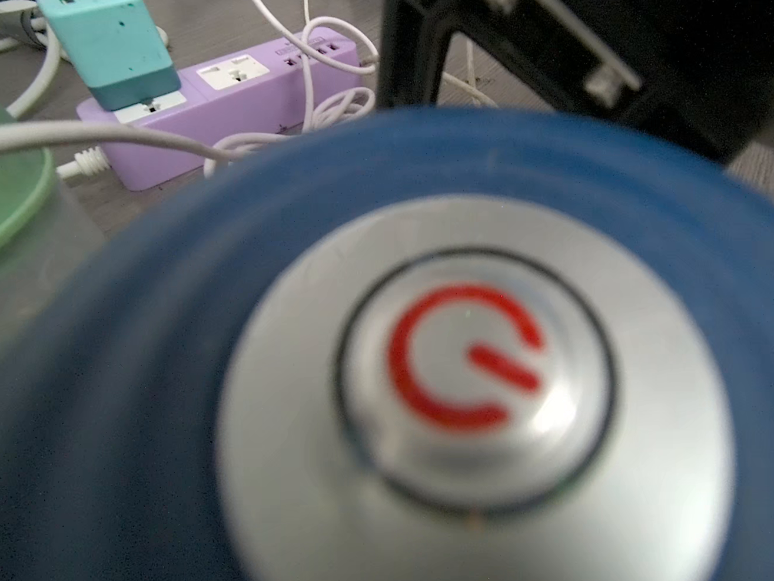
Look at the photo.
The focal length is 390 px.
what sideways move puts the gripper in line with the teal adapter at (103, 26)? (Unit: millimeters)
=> Left: 162 millimeters.
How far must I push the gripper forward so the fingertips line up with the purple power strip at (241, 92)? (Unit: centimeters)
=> 18.5 centimeters.
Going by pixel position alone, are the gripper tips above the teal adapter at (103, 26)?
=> Nope.
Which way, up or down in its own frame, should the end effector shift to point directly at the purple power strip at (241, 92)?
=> Up.
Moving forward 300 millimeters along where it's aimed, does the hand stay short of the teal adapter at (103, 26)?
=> Nope.
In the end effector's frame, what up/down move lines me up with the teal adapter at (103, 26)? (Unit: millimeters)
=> Up: 104 millimeters.
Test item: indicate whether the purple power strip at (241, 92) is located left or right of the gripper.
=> Left.
